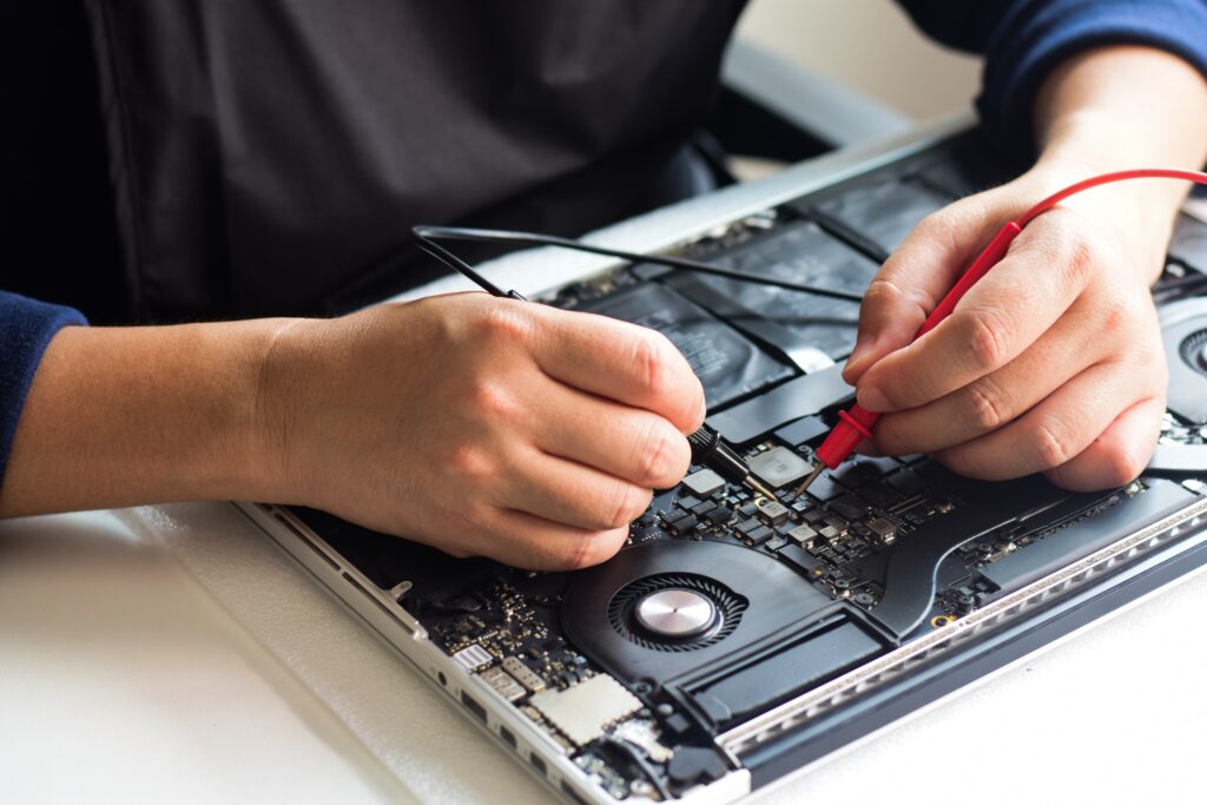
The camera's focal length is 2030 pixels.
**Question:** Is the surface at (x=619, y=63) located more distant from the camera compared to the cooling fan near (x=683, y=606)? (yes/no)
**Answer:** Yes.

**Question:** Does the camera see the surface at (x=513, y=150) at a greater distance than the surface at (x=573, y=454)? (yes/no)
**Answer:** Yes.

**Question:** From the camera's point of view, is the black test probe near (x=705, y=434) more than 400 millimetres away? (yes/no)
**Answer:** Yes.

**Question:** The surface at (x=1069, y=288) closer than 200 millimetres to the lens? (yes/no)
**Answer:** No.

